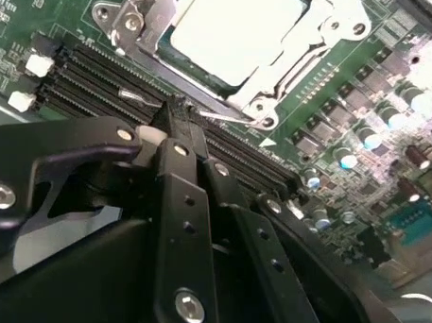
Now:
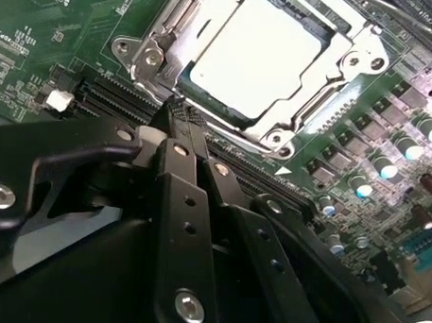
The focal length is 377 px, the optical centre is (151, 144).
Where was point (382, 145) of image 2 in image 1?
[366, 116]
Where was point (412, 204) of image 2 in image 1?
[398, 177]
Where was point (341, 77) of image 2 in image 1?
[323, 43]
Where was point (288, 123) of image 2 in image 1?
[271, 92]
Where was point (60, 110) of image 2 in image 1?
[40, 75]
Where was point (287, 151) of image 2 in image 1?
[271, 121]
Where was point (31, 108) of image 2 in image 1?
[13, 77]
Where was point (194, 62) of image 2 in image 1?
[174, 26]
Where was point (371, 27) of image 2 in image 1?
out of view
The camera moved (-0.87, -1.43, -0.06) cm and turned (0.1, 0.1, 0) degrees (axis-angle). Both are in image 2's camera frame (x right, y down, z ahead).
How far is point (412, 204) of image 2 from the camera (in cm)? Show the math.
Same point in image 1: (398, 177)
Lens distortion: too large to triangulate
Depth by eye ≈ 20.1 cm
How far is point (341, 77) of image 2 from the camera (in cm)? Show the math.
Same point in image 1: (323, 43)
Lens distortion: small
Without the rotation = (323, 43) rotated by (-0.1, -0.1, 0) degrees = (322, 44)
Parallax in y = 44 - 77 = -33 px
Pixels from centre = 44 - 144 = -100 px
Depth = (focal length × move down - pixels from centre × move ahead) / parallax = (377 × (-1.43) - (-100) × (-0.06)) / (-33) = (-539.11 - 6) / (-33) = -545.11 / (-33) = 16.5 cm
